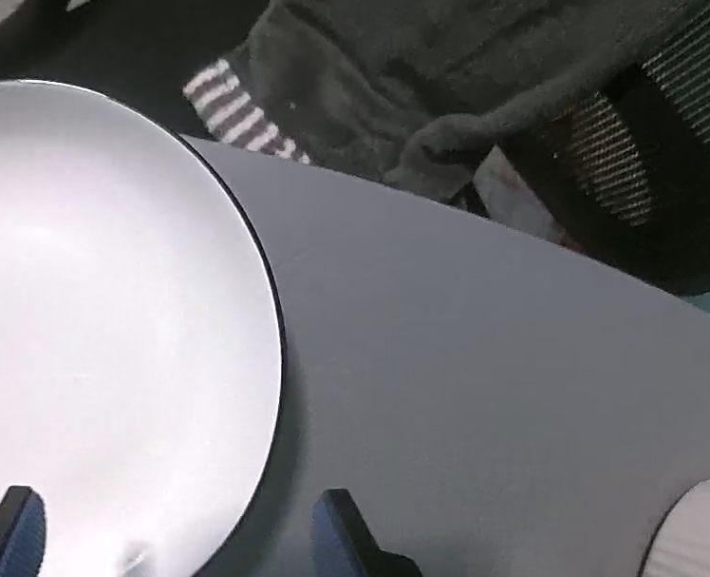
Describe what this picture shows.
A gripper's two fingertips reach over a grey table holding a large white plate with a dark rim, with a dark garment with a striped cuff and dark mesh beyond the table's edge.
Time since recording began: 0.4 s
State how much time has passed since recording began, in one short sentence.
0.4 s have passed since recording began.
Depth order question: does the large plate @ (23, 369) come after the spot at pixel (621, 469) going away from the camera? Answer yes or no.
no
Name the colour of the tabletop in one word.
Grey
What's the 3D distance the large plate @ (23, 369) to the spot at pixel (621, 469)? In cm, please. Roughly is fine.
24
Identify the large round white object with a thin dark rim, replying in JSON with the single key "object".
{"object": "plate"}
